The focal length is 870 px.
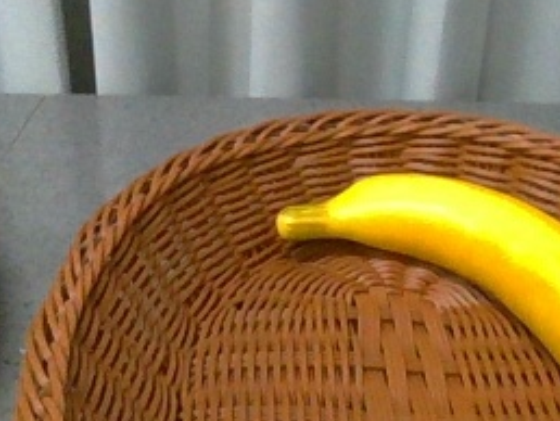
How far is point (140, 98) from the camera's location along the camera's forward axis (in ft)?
2.06

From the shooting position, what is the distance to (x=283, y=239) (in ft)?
1.34

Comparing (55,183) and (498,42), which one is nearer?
(55,183)

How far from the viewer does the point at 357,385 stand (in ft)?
1.10

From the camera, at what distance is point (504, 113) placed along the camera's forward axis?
64.0 cm

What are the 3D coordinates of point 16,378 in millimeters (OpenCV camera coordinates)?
(-108, 69, 346)

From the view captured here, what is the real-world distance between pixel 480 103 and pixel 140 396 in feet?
1.43

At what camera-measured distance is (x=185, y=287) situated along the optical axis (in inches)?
14.37

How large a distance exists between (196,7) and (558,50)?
0.27 metres

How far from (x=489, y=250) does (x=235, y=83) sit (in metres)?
0.33

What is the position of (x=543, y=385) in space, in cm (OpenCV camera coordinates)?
(10.2, 6.8, 34.0)

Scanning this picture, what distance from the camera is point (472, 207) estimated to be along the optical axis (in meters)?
0.39

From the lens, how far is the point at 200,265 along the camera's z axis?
378 millimetres

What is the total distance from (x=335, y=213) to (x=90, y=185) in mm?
171

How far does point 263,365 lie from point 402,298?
79 millimetres

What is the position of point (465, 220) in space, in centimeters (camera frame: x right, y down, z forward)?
(8.1, 0.4, 38.5)

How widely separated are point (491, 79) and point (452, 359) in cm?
36.4

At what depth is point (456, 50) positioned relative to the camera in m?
0.64

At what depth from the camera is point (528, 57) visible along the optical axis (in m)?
0.66
